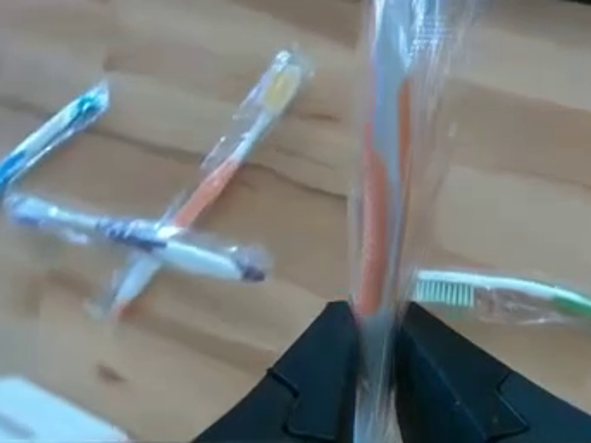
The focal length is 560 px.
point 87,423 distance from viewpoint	33.3 centimeters
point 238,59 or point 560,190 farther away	Point 238,59
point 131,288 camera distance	34.3 centimeters
